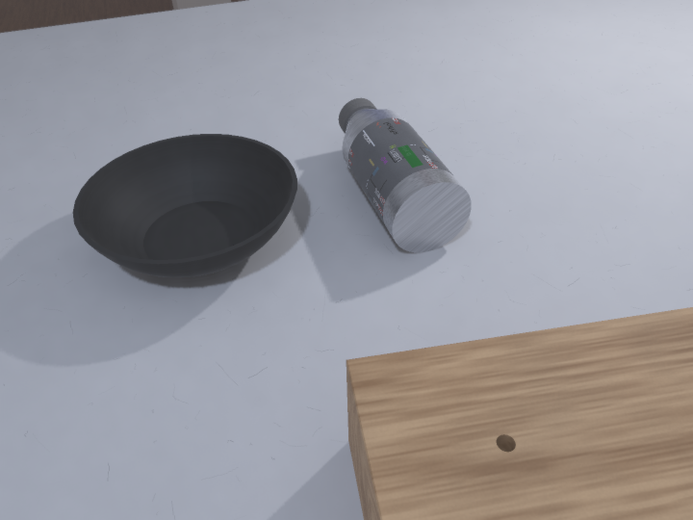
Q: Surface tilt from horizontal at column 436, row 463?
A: 0 deg
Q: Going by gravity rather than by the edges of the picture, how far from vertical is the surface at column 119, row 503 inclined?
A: 90 deg
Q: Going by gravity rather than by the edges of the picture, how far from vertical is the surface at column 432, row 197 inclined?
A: 0 deg
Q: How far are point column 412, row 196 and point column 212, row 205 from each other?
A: 0.144 m
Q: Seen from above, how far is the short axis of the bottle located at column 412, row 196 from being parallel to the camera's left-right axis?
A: 18 deg
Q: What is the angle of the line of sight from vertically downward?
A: 47 deg
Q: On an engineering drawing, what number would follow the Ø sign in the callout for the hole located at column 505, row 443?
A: 0.006 m
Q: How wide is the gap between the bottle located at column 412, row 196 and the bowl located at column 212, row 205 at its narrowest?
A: 0.043 m
